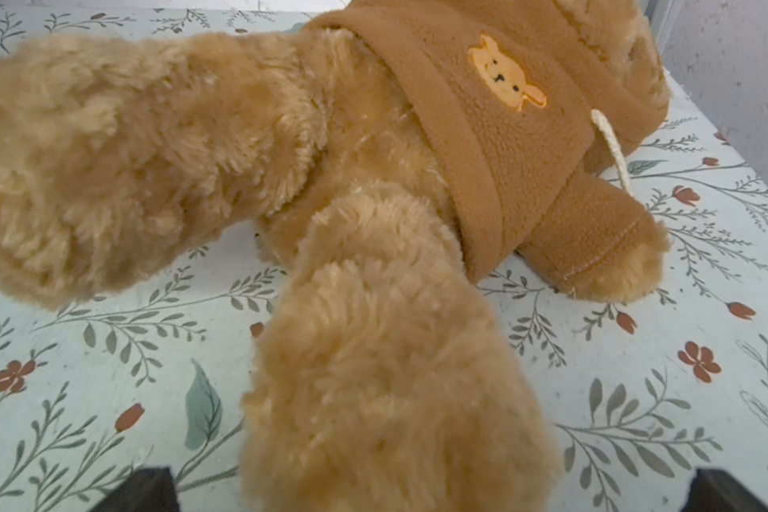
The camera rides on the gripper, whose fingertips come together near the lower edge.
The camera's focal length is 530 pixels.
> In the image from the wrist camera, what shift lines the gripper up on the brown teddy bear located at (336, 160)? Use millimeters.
35 millimetres to the left and 15 millimetres up, then it's aligned.
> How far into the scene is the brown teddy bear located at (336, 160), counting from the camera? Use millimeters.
Maybe 189 millimetres.
